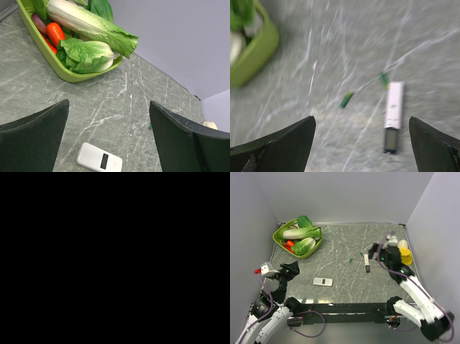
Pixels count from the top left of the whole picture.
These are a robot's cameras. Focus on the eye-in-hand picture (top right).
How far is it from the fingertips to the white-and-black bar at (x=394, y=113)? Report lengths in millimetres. 203 millimetres.
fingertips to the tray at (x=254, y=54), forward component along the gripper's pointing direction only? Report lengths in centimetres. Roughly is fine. 29 centimetres.
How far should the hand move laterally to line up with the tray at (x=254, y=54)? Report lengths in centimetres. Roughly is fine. Left: 30 centimetres.
